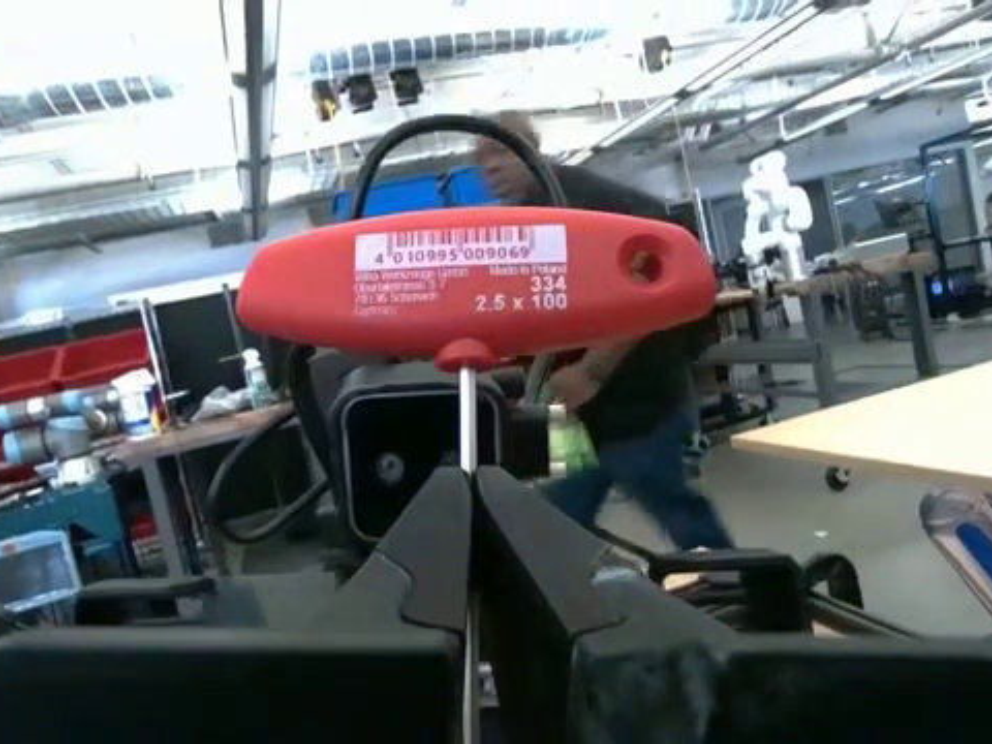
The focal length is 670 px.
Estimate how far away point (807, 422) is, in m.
1.39
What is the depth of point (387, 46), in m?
3.89
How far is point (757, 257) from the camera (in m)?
3.11
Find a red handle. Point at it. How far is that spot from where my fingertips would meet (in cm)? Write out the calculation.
Where the fingertips would meet: at (468, 488), depth ≈ 10.9 cm
Red handle: at (480, 286), depth ≈ 10.8 cm
Ahead = object depth - fingertip depth = 10.8 - 10.9 = -0.1 cm
Right of the fingertips ≈ 0.2 cm
Down from the fingertips ≈ -3.3 cm
Distance = √(ahead² + right² + down²) = √((-0.1)² + 0.2² + (-3.3)²) = 3.3 cm
